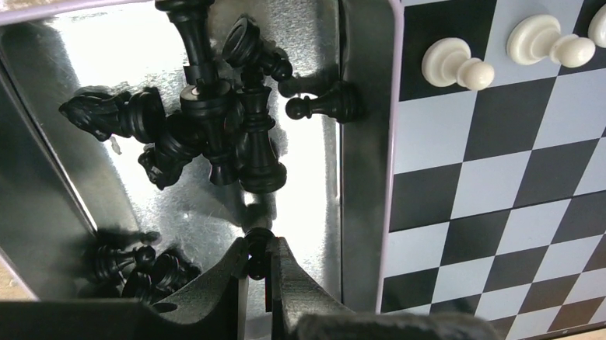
Input: What's the fingertip-to-target distance if the target is the shiny metal tray at x=50, y=188?
Output: 86 mm
Input: How far is the black pawn at x=245, y=52 beyond where the jaws currently end, along the gripper axis?
Output: 19 mm
Input: Which way is the black pawn at x=245, y=52 from the fingertips, left or right, and how far?
Output: Left: 3 mm
